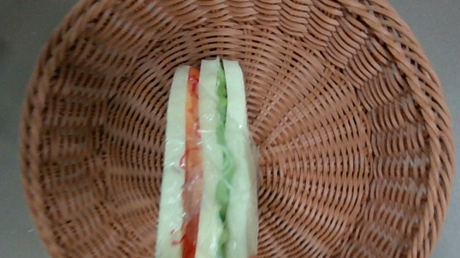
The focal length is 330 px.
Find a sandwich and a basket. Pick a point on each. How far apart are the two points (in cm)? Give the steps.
Sandwich: pixel (206, 182), depth ≈ 17.7 cm
Basket: pixel (376, 131), depth ≈ 24.4 cm
Gap across the image ≈ 12.2 cm
Depth gap = 24.4 − 17.7 = 6.7 cm
Total distance = √(gap across the image² + depth gap²) = √(12.2² + 6.7²) = 13.9 cm
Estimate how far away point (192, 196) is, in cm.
17.2
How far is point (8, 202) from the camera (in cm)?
30.3
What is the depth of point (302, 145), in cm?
25.2
